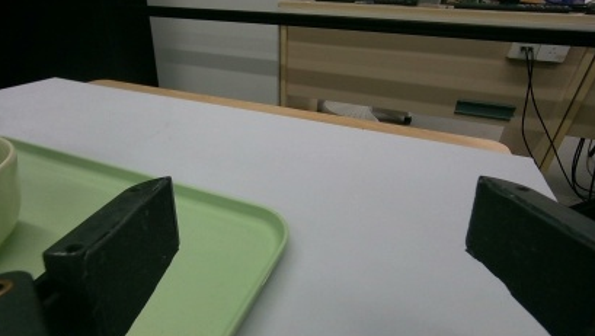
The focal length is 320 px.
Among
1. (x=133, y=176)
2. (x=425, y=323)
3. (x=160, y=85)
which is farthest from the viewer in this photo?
(x=160, y=85)

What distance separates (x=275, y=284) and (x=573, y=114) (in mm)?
1369

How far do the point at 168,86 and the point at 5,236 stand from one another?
5.413 feet

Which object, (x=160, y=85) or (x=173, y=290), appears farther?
(x=160, y=85)

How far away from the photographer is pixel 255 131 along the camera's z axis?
406 millimetres

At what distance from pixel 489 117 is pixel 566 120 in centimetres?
23.6

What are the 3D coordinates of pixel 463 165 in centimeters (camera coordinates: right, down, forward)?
(17.8, -0.3, 34.1)

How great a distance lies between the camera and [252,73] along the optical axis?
4.876ft

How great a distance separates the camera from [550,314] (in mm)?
71

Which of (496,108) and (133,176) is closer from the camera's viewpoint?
(133,176)

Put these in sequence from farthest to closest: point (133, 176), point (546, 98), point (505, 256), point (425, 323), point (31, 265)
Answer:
1. point (546, 98)
2. point (133, 176)
3. point (31, 265)
4. point (425, 323)
5. point (505, 256)

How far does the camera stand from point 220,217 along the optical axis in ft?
0.81

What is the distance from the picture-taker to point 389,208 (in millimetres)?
268

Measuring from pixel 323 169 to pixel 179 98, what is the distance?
37.1 centimetres

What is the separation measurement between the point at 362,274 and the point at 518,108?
1280 mm

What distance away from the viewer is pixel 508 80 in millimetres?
1145

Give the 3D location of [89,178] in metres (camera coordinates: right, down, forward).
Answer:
(-0.194, 0.010, 0.292)

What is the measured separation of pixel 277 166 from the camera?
326mm

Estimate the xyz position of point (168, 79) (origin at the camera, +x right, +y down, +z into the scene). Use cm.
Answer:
(-68.9, -47.2, 167.1)

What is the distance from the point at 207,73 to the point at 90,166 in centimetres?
138.2

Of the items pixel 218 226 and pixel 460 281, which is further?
pixel 218 226

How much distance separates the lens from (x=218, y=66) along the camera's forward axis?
60.17 inches

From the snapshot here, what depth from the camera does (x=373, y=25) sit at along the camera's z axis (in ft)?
3.22
